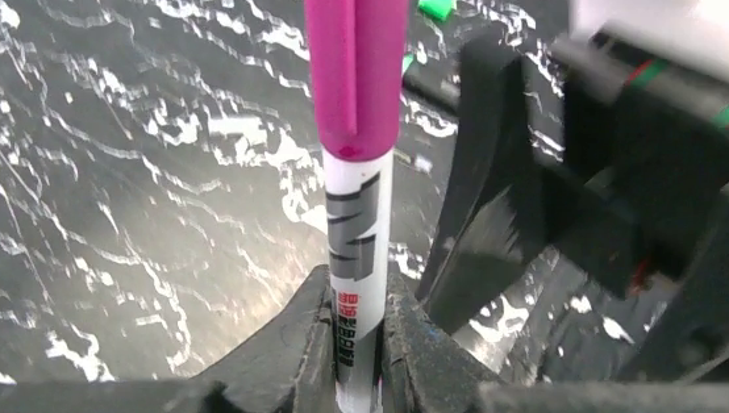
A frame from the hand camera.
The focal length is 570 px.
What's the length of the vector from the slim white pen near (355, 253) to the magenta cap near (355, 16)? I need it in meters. 0.041 meters
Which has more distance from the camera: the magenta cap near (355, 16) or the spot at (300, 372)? the spot at (300, 372)
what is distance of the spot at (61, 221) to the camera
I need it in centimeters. 43.1 centimeters
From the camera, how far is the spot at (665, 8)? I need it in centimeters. 13.9 centimeters
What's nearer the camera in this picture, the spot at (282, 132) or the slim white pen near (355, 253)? the slim white pen near (355, 253)
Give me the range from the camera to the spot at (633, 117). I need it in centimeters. 15.2 centimeters
